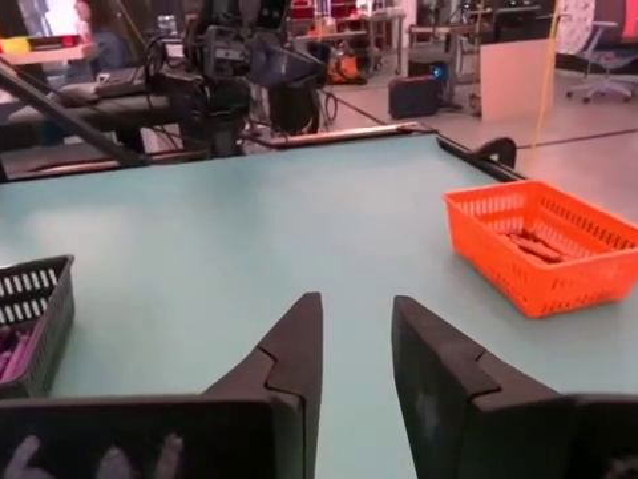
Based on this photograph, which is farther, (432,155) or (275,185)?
(432,155)

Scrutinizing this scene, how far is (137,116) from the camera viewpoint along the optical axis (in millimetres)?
1054

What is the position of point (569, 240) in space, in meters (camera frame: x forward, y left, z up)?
(0.408, -0.238, -0.001)

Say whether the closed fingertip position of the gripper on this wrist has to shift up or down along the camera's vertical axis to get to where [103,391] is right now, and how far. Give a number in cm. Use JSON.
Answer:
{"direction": "down", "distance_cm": 8.6}

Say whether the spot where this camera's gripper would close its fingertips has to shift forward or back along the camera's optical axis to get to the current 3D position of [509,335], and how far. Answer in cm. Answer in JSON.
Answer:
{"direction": "forward", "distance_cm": 21.2}

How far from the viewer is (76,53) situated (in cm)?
215.4

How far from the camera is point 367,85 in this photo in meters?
5.983

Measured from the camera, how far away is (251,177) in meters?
0.654

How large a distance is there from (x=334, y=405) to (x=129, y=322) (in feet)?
0.642

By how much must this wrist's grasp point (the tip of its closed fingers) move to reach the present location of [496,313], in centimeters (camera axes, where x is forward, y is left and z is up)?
(23.6, -13.2, -4.0)

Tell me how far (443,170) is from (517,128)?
3.891m

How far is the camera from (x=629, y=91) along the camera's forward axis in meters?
4.715

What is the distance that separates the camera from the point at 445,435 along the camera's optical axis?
70 mm

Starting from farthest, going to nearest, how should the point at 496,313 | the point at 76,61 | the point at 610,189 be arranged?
the point at 610,189 → the point at 76,61 → the point at 496,313

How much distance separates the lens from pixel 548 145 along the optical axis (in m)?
3.498

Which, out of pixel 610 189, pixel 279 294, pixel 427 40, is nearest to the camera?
pixel 279 294

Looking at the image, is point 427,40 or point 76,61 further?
point 427,40

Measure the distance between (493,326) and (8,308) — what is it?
0.402m

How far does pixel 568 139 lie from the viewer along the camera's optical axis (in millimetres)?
3630

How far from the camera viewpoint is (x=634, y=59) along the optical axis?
4621 millimetres

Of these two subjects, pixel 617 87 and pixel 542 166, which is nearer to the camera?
pixel 542 166

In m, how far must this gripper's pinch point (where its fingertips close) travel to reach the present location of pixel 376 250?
0.338

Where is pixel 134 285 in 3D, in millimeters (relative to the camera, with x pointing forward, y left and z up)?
(415, 178, -44)

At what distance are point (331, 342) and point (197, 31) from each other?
50.0 centimetres

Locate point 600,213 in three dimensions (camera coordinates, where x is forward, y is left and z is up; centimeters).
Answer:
(37.7, -24.7, 2.3)

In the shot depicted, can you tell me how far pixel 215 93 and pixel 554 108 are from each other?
15.849 ft

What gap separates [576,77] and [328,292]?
236.57 inches
